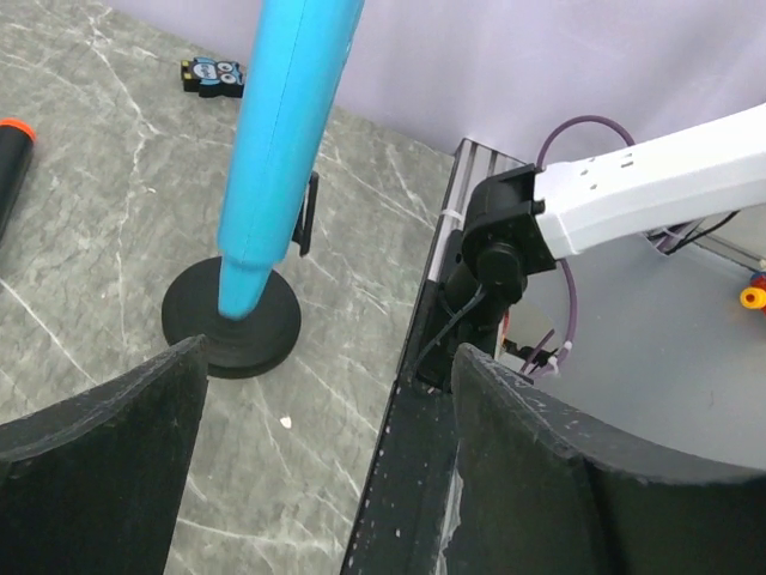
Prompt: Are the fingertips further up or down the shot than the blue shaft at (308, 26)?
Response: Down

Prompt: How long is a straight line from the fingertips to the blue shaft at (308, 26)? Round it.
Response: Roughly 11 cm

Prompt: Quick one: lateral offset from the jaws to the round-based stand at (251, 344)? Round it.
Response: Left: 7 cm

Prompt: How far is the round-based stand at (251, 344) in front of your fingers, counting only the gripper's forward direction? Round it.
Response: Roughly 15 cm

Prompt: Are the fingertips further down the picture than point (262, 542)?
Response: No

